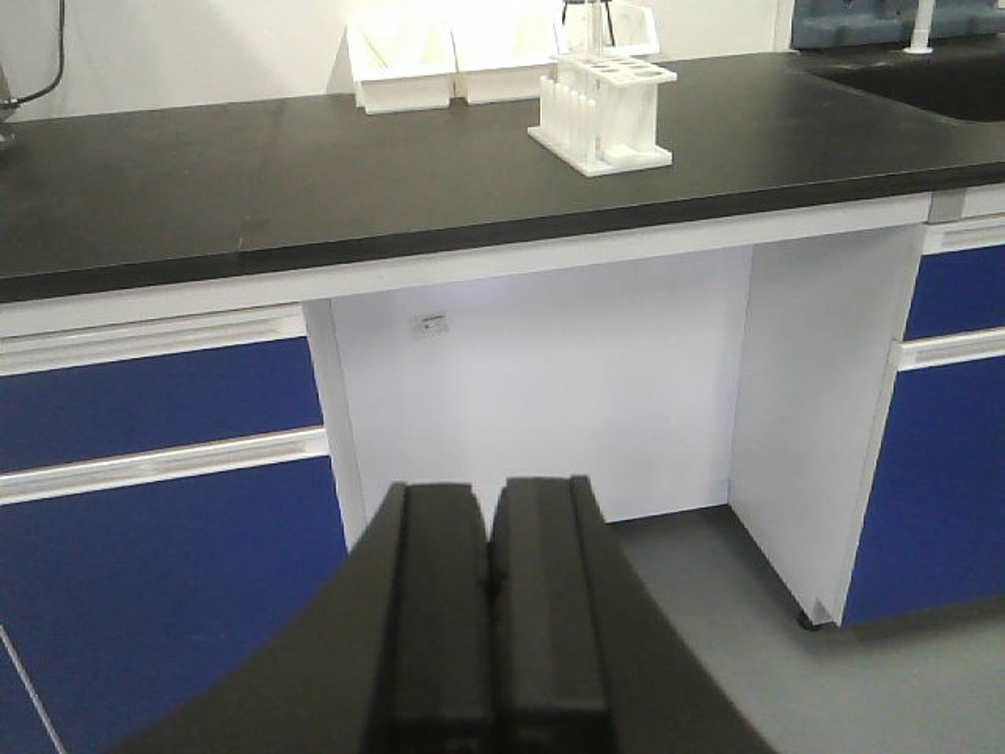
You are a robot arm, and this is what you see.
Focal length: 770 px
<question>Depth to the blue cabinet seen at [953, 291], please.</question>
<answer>~0.87m</answer>
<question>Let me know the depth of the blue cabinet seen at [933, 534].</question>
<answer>~1.05m</answer>
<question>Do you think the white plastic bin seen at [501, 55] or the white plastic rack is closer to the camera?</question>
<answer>the white plastic rack</answer>
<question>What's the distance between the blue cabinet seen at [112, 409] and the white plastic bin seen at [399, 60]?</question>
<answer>~0.81m</answer>
